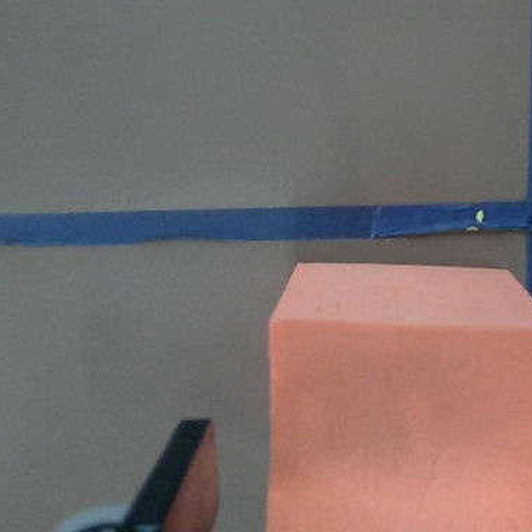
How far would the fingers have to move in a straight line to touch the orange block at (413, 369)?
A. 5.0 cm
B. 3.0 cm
B. 3.0 cm
